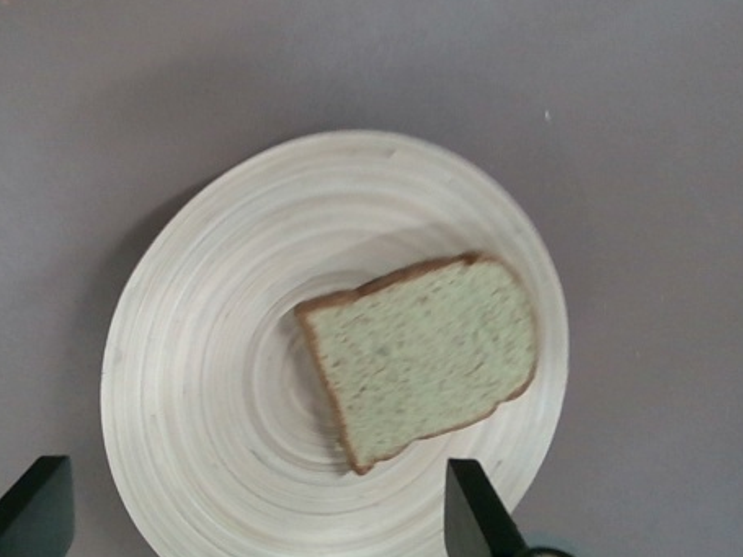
For the toast, the width is 145 millimetres.
